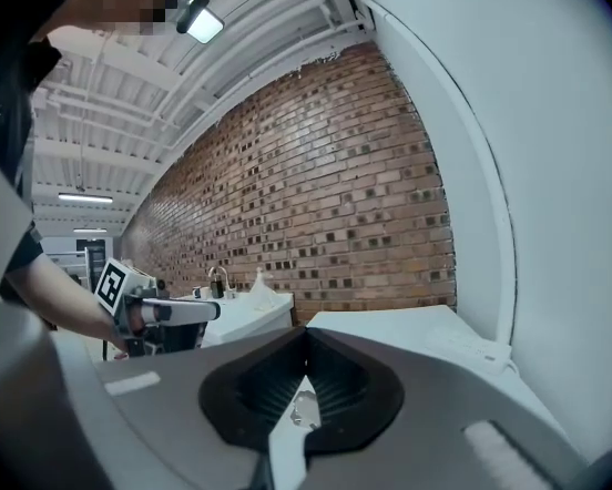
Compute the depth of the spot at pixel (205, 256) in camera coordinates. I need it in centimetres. ~137.1 centimetres
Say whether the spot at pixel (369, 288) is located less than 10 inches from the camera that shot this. no
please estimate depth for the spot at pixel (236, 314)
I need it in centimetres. ~80.2 centimetres
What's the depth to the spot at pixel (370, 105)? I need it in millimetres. ~735 millimetres
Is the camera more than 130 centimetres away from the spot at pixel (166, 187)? yes
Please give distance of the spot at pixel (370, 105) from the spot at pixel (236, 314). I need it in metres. ~1.332 metres
